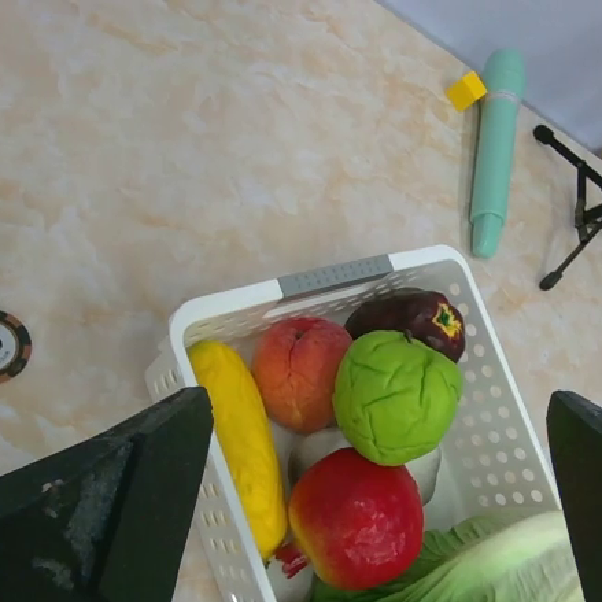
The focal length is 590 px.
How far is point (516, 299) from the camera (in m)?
0.555
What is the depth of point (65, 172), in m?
0.345
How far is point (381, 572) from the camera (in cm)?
30.4
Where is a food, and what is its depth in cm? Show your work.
Location: (217, 364)
Endpoints: (211, 340), (283, 539)
Size in the image = √((283 − 211)² + (539 − 340)²) = 212 px
Physical size ≈ 11.3 cm
Depth = focal length × physical size / size in the image = 590 × 11.3 / 212 = 31.4 cm
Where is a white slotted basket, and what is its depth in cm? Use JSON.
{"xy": [495, 476], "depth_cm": 41.7}
